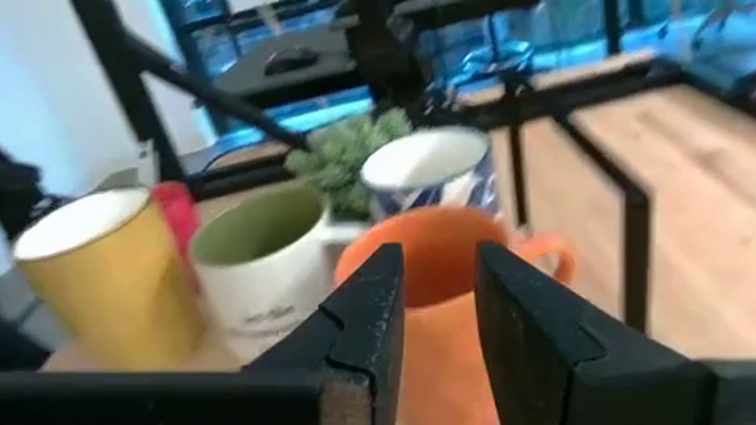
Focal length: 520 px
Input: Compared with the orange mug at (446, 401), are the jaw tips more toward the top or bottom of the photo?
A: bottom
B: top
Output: B
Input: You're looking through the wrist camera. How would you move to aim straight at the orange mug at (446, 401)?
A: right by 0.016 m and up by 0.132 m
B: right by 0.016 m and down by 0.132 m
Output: B
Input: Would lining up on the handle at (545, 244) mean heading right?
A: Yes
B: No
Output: A
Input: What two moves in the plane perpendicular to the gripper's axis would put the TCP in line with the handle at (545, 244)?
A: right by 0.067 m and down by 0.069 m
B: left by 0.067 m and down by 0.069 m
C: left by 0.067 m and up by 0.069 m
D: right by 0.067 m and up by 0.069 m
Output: A
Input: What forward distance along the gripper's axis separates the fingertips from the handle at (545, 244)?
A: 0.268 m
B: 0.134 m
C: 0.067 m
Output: B
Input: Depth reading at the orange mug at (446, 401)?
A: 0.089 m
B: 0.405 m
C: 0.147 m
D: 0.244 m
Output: D
